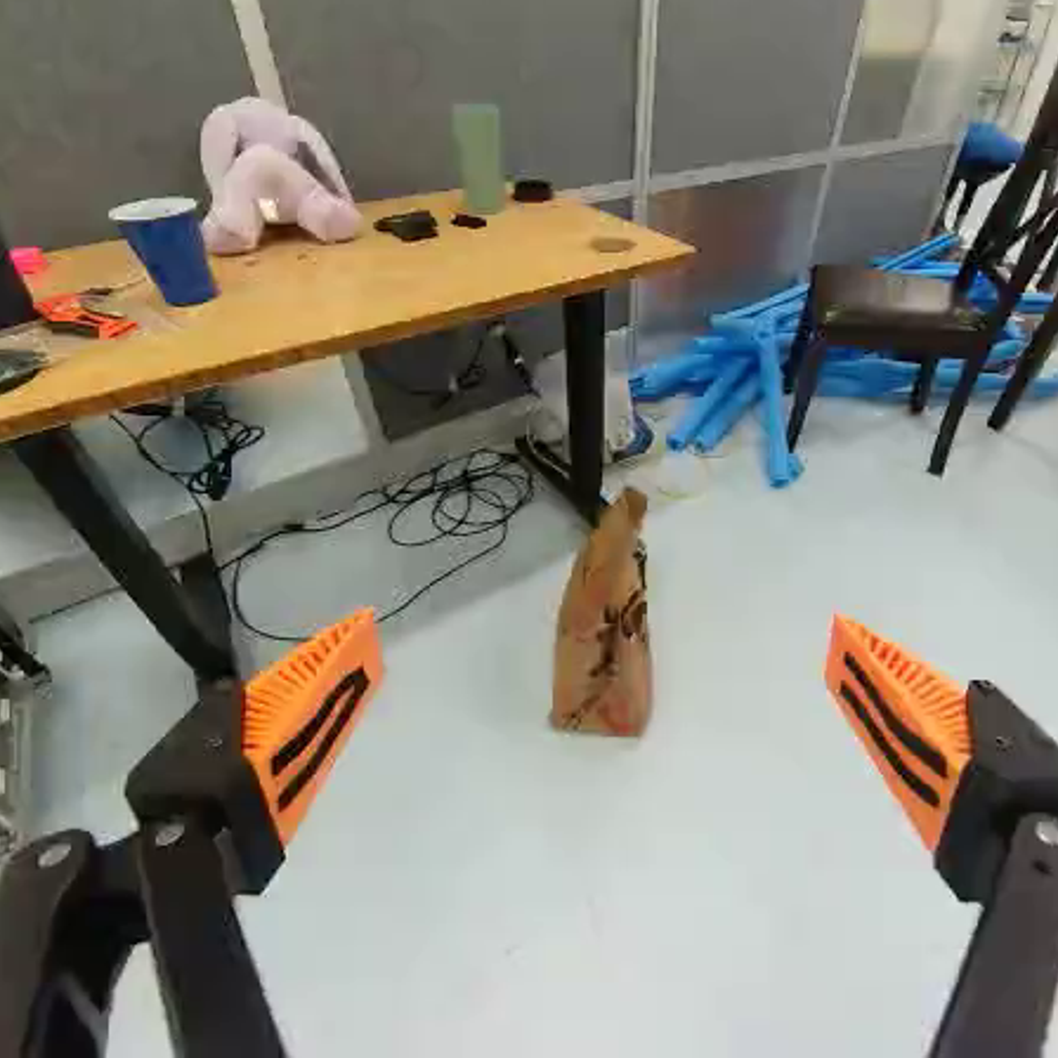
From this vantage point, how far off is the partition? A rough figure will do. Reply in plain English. From the lens, the partition is about 1.11 m away.
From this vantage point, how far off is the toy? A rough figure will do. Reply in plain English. From the lens, the toy is about 0.89 m away.
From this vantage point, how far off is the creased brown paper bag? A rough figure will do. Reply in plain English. From the lens, the creased brown paper bag is about 0.90 m away.
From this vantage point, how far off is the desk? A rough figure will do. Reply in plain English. From the lens, the desk is about 0.78 m away.
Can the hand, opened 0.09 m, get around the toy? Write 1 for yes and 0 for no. 0
